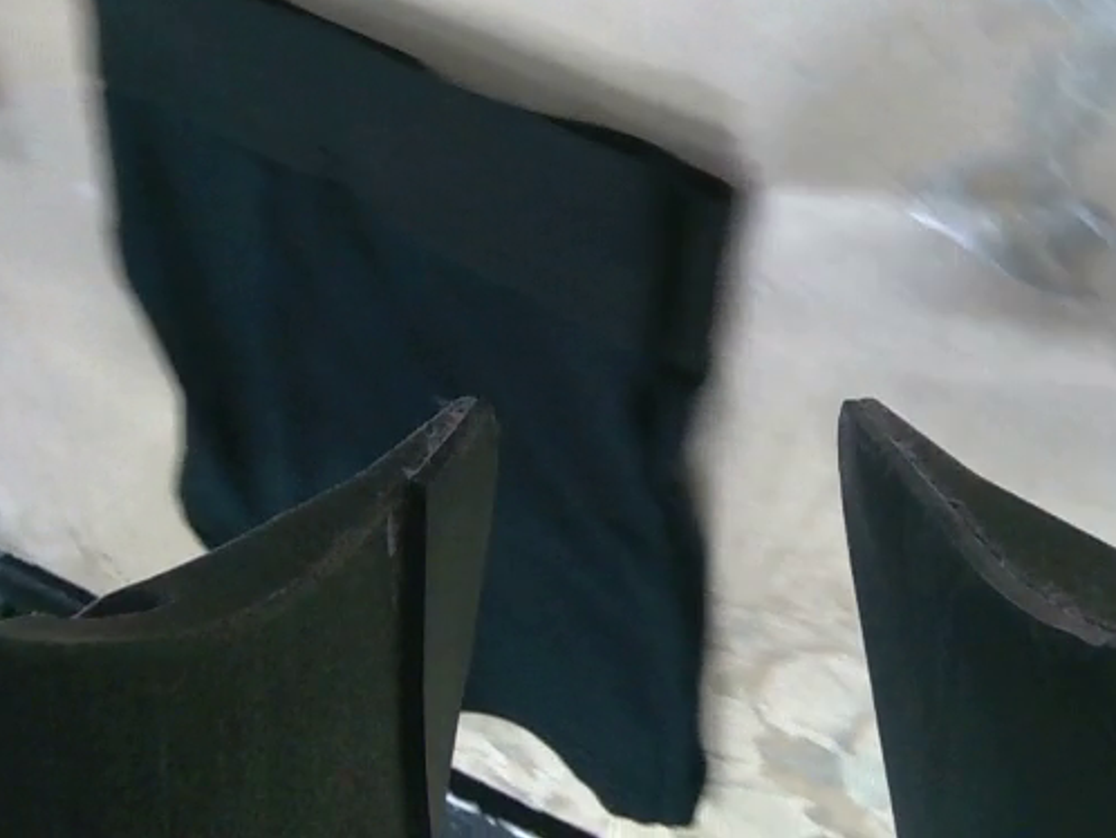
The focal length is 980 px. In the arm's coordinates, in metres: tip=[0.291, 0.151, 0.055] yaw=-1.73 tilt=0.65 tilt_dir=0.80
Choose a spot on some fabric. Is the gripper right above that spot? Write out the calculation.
Fabric: pixel (404, 247)
Spot straight below the gripper: (786, 303)
Error right in the picture ≈ -0.087 m
Error up in the picture ≈ -0.007 m (as if seen from straight overhead; perspective puts the point's pixel above the landing spot)
Picture right, in the arm's axes = (cos(yaw), sin(yaw)) = (cos(-1.73), sin(-1.73)) = (-0.159, -0.987)
Picture up, in the arm's axes = (-sin(yaw), cos(yaw)) = (0.987, -0.159)
Move = error right × picture right + error up × picture up = -0.087 × (-0.159, -0.987) + (-0.007) × (0.987, -0.159) = (0.007, 0.087) m
Target = tip + move = (0.291, 0.151) + (0.007, 0.087) = (0.298, 0.238) m
Distance to move = √(0.007² + 0.087²) = 0.087 m
Lined up (within 0.02 m)? 0.087 ≥ 0.02, so no
